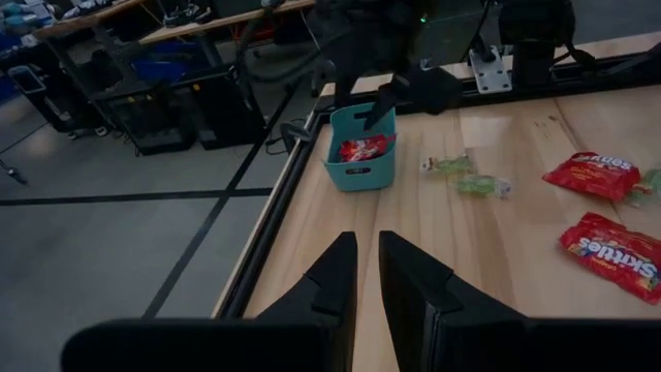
**From the camera's view, compared with the red candy packet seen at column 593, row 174, is the teal bin seen at column 356, row 176 right or left? Answer in JSON.**
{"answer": "left"}

**Does the gripper undershoot the teal bin seen at column 356, row 176 with its fingertips when it advances 80 cm in its pointing direction? Answer in JSON.**
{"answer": false}

